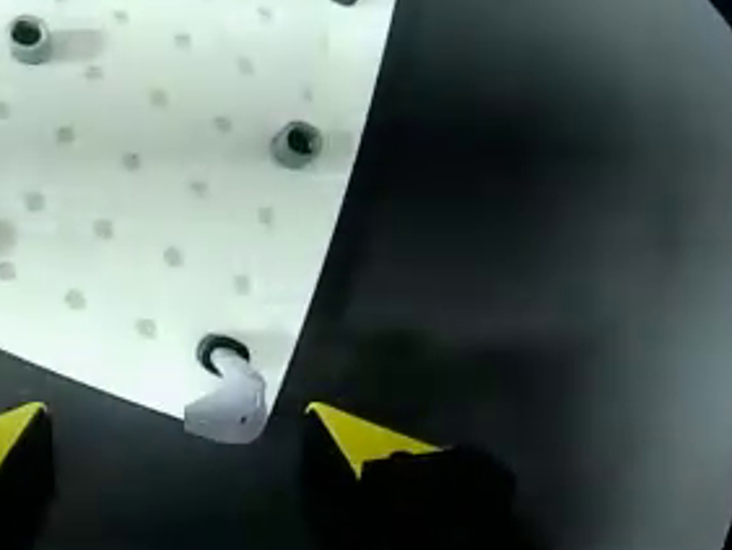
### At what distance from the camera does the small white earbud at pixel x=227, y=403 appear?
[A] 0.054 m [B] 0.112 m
[B] 0.112 m

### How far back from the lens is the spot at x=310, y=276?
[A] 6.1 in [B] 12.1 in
[A] 6.1 in

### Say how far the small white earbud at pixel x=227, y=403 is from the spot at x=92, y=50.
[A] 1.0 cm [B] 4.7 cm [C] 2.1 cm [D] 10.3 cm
[D] 10.3 cm

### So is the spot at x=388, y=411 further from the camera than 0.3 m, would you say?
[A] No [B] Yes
[A] No

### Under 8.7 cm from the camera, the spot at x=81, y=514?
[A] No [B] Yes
[A] No

